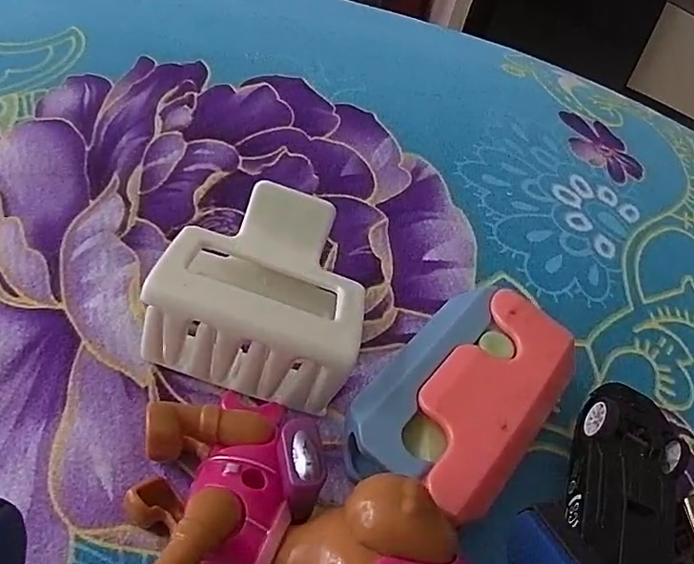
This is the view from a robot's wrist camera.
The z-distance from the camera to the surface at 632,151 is 266mm.
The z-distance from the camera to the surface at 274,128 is 217mm.
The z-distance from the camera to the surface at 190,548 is 93mm.
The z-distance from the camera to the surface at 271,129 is 216mm.
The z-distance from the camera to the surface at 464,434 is 132mm.
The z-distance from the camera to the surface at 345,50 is 266mm.
